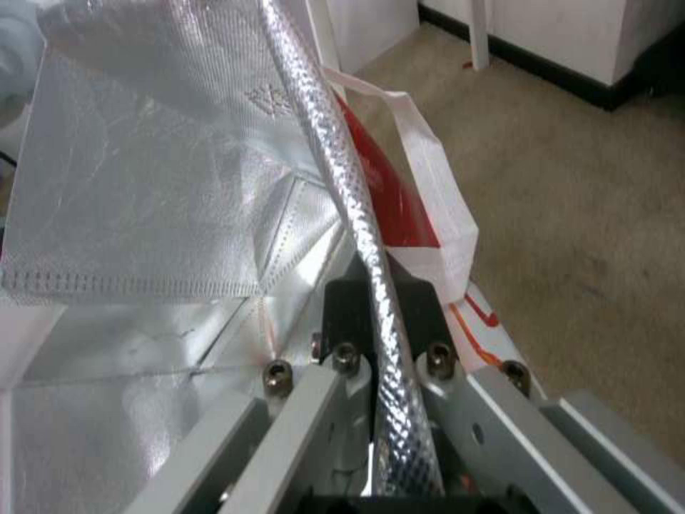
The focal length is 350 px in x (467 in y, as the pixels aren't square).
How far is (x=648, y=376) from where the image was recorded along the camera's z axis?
0.57m

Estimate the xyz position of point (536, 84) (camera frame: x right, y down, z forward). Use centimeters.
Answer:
(59.1, -40.0, 103.9)

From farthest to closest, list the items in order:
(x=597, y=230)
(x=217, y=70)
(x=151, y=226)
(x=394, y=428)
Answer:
(x=597, y=230)
(x=151, y=226)
(x=217, y=70)
(x=394, y=428)

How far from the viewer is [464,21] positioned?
128.5 cm

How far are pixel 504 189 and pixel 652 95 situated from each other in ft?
1.36

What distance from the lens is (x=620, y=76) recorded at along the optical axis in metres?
0.86

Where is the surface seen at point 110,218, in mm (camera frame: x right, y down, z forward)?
(-144, -20, 214)

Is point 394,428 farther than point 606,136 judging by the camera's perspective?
No

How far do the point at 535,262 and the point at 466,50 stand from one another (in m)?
0.80

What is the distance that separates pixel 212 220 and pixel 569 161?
913mm

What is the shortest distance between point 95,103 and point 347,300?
18.8 cm

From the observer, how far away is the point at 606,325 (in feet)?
2.08

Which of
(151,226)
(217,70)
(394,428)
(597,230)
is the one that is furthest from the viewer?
(597,230)

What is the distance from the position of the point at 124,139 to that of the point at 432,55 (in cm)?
135.1

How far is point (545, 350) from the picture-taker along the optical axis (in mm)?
642

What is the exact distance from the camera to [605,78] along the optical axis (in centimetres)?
87.7

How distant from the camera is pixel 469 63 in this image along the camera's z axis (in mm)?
1223

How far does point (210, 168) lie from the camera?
0.776ft

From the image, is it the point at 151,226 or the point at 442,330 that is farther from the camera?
the point at 151,226

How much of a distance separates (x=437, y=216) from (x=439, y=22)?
1.48 meters

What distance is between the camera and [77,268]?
0.673ft

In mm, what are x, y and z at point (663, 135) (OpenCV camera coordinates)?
(753, -220, 800)
